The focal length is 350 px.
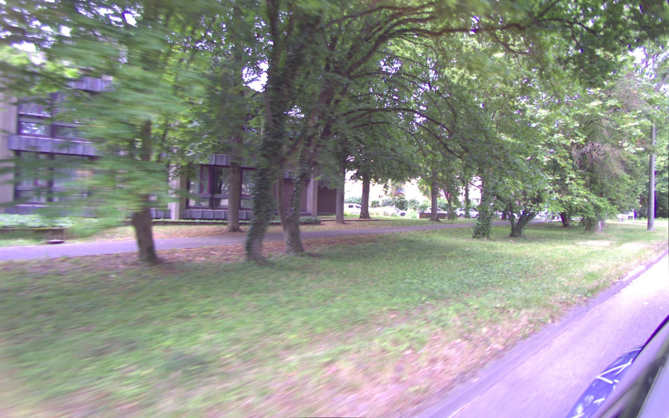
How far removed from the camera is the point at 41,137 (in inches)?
654

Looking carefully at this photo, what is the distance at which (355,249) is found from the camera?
461 inches

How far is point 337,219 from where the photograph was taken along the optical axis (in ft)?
73.4

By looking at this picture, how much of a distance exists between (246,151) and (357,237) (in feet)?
32.4

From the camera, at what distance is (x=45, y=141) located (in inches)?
654

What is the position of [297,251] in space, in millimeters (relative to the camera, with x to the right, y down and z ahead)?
(-951, 1309, 10073)

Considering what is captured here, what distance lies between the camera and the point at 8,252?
883 cm

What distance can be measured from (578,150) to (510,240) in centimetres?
448

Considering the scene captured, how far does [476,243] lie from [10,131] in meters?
21.2

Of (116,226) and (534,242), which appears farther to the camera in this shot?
(534,242)

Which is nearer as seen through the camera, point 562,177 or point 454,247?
point 454,247

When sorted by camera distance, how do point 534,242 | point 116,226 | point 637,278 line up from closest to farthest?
point 116,226
point 637,278
point 534,242

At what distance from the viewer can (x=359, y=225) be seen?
21.3 m

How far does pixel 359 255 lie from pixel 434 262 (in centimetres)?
224

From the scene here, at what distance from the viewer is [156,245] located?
10560mm

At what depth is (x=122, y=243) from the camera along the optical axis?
11.0 m

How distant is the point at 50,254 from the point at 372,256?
8.28 meters

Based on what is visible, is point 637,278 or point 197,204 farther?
point 197,204

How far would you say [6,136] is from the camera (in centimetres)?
1604

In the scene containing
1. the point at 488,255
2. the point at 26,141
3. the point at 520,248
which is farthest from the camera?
the point at 26,141

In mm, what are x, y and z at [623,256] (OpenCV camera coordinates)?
(8092, 1378, 9539)

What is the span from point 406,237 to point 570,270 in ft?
25.2

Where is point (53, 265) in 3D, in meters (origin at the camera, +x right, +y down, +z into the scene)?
(-6.15, 1.30, 7.69)
